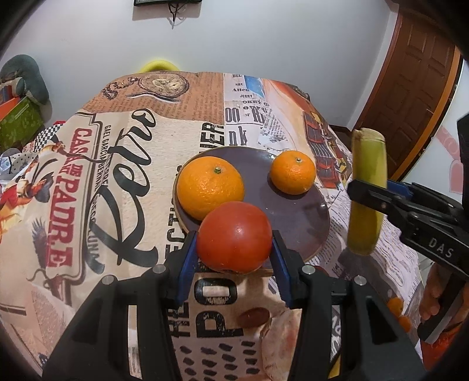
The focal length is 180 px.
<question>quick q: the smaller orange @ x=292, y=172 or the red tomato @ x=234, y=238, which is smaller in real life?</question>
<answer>The red tomato</answer>
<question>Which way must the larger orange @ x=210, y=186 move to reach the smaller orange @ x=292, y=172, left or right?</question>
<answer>Right</answer>
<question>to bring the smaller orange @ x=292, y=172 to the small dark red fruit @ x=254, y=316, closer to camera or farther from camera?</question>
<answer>Closer</answer>
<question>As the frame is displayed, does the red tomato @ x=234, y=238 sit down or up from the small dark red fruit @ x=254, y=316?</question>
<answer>Up</answer>
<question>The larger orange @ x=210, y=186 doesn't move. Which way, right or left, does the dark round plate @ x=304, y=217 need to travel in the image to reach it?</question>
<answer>Left</answer>
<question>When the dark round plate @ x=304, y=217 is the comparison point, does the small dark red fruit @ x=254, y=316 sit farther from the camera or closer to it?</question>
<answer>Closer</answer>
